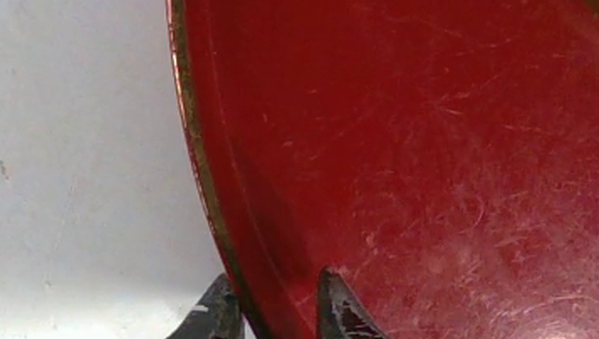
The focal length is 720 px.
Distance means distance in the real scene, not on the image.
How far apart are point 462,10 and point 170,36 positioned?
0.061m

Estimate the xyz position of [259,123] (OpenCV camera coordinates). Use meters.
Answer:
(-0.008, -0.009, 0.141)

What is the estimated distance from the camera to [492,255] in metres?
0.166

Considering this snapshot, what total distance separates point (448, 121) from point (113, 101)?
0.229 ft

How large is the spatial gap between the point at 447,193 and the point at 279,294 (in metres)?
0.043

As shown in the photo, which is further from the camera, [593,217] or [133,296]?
[593,217]

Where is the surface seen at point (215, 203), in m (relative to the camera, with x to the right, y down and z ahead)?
(-0.016, 0.007, 0.136)

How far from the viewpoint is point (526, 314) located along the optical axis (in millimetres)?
173

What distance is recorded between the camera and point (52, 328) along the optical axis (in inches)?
5.62

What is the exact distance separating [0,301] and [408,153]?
3.45 inches

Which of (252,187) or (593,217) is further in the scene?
(593,217)

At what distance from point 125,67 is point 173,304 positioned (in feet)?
0.162

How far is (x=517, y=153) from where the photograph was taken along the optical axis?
163 millimetres

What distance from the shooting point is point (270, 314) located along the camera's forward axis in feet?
0.462

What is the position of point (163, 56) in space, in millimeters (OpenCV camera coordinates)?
(-26, -21, 138)

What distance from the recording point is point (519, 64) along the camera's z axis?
0.158 metres

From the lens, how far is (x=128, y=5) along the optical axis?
0.134 metres

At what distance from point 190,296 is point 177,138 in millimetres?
34

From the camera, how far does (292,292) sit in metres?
0.151

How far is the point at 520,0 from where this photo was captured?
0.155 metres

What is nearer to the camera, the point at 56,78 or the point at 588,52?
the point at 56,78
